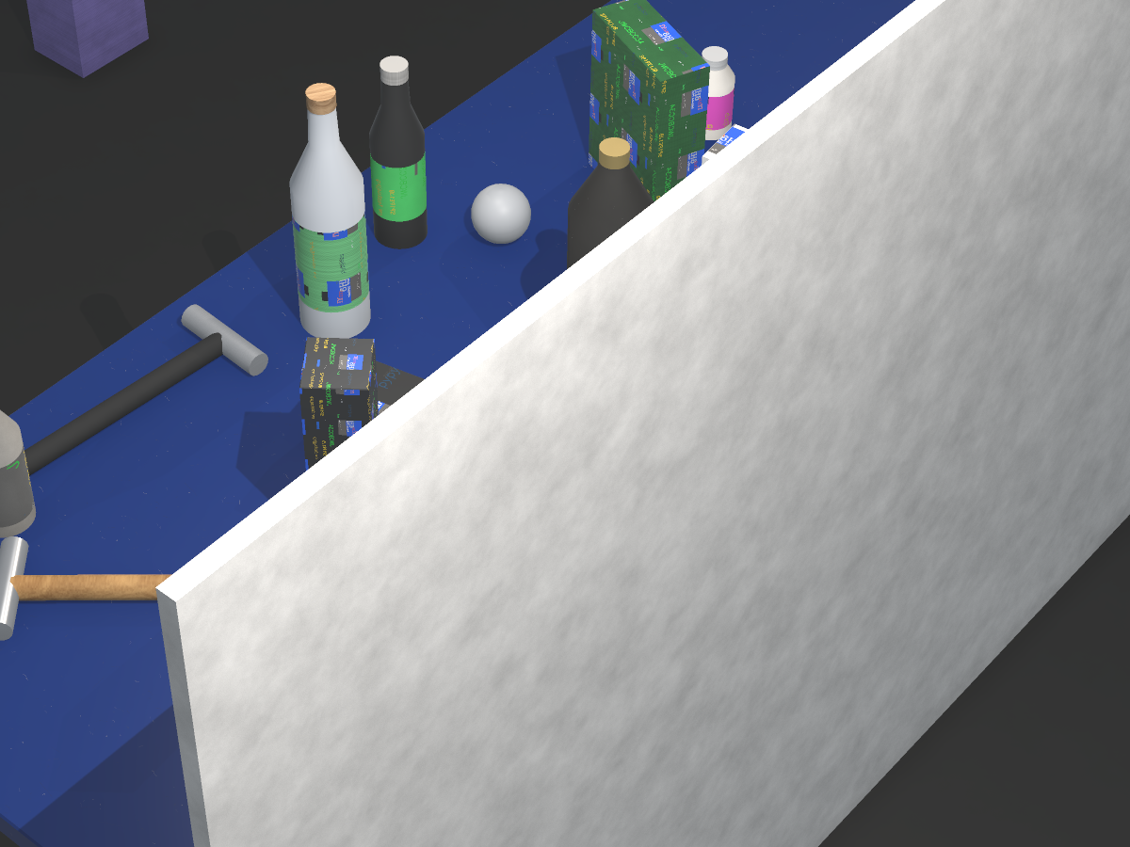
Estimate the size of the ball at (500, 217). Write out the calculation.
Actual span: about 6.5 cm
Edge pixels: (500, 183), (500, 243)
Span in pixels = 243 - 183 = 60 px
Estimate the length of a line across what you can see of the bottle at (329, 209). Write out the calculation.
Actual span: about 7.4 cm
Edge pixels: (292, 212), (364, 208)
Span in pixels = sqrt((364 - 292)^2 + (212 - 208)^2) = 72 px
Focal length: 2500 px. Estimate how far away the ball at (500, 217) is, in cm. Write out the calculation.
Distance = focal length * actual span / span in pixels = 2500 * 6.5 / 60 = 270.8 cm
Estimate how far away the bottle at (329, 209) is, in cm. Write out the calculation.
Distance = focal length * actual span / span in pixels = 2500 * 7.4 / 72 = 256.9 cm
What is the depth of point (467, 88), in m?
4.23
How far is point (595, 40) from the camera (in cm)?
276.6
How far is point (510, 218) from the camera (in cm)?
274.6
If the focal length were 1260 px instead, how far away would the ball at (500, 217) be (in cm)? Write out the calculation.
Distance = focal length * actual span / span in pixels = 1260 * 6.5 / 60 = 136.5 cm
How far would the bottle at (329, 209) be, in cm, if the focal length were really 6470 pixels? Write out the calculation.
Distance = focal length * actual span / span in pixels = 6470 * 7.4 / 72 = 665.0 cm
